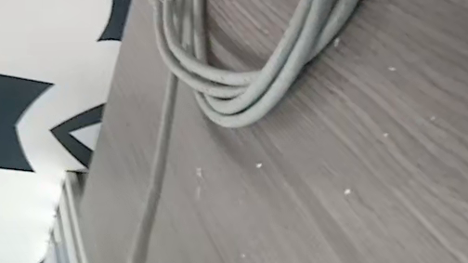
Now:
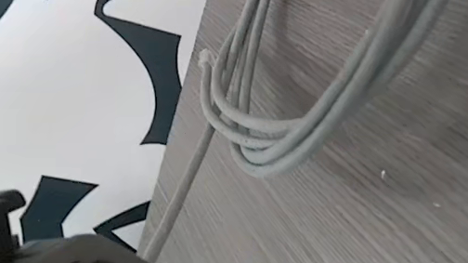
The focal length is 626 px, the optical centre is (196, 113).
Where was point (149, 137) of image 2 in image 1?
[105, 33]
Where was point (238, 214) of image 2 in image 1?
[189, 102]
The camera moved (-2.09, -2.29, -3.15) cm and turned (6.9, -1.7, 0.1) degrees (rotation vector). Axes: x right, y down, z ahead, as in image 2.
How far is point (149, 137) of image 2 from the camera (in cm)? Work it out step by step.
In image 1: (105, 33)
Lens distortion: small, but non-square pixels can throw off triangulation
Estimated depth ≈ 65.7 cm
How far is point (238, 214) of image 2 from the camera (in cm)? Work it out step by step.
In image 1: (189, 102)
Lens distortion: small, but non-square pixels can throw off triangulation
Estimated depth ≈ 42.0 cm
